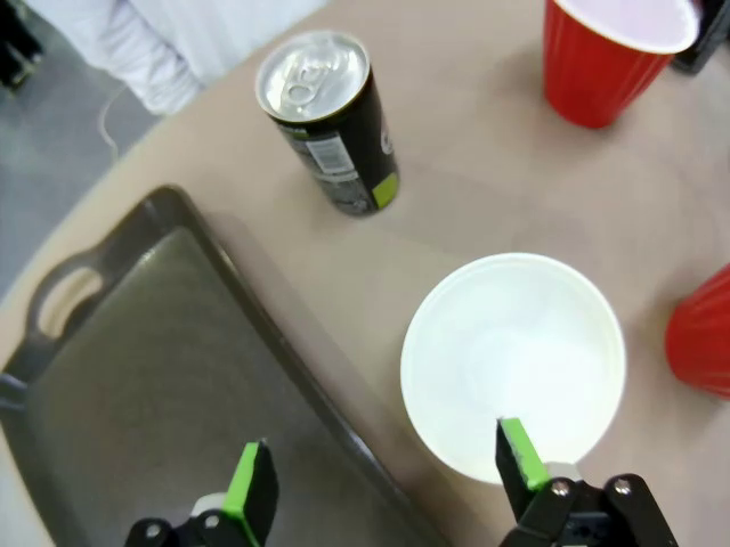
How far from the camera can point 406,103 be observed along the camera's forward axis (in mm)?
280

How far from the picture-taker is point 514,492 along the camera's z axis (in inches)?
4.04

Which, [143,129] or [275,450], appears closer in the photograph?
[275,450]

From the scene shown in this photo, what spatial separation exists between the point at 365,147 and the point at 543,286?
114mm

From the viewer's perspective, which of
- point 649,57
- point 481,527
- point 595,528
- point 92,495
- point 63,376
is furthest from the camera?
point 63,376

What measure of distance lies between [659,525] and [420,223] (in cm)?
21.8

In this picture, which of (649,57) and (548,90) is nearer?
(649,57)

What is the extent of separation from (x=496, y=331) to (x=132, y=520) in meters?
0.295

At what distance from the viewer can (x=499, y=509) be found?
21.5 centimetres

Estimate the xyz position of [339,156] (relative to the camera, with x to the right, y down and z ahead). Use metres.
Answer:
(-0.012, -0.058, 0.189)

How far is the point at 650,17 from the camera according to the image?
15.4cm

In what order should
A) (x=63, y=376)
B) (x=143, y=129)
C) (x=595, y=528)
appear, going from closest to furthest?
(x=595, y=528) → (x=63, y=376) → (x=143, y=129)

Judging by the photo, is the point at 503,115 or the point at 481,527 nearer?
the point at 481,527

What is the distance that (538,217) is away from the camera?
24.9 cm

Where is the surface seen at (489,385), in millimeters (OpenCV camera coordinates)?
(71, 60, 223)

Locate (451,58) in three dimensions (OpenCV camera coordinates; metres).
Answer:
(0.067, -0.171, 0.283)

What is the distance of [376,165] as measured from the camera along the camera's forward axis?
0.703 feet

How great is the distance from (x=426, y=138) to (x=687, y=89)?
245 mm

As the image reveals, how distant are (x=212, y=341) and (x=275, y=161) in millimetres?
134

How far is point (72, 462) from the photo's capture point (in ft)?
0.850

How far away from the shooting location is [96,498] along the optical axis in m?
0.250

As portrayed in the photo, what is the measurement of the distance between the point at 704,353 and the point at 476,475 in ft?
0.455

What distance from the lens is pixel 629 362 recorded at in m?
0.220
